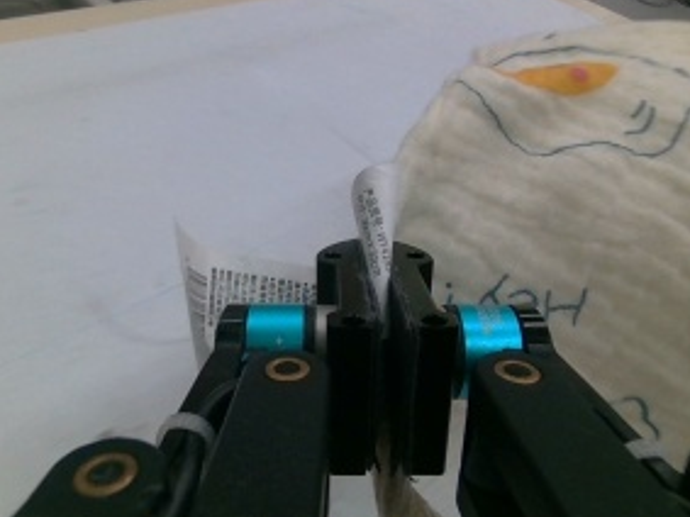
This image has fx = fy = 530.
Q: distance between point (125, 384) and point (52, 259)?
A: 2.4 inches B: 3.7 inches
A
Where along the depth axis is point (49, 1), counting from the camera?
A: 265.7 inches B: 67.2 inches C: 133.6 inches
B
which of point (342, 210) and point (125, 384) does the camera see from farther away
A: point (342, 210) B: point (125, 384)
A
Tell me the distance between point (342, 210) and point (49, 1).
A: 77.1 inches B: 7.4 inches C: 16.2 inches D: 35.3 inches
A
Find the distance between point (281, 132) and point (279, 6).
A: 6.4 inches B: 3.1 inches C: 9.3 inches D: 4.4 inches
A
